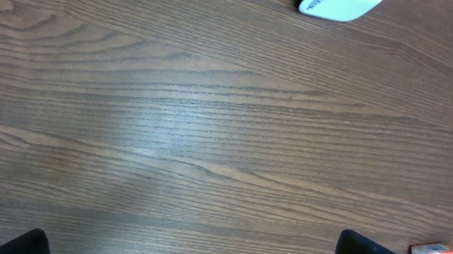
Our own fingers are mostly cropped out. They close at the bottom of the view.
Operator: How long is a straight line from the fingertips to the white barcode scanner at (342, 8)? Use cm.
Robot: 36.3 centimetres
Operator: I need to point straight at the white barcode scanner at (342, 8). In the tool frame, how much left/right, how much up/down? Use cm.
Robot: 18.8 centimetres to the right / 7.9 centimetres up
